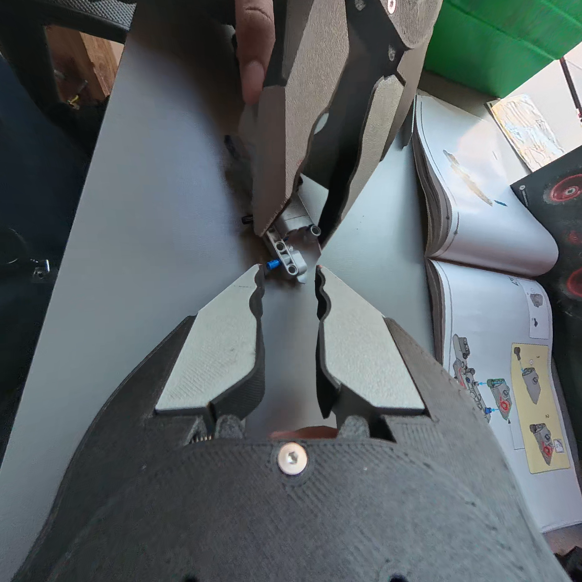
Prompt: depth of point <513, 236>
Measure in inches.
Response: 8.0 inches

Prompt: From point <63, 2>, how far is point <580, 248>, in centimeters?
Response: 53.1 centimeters

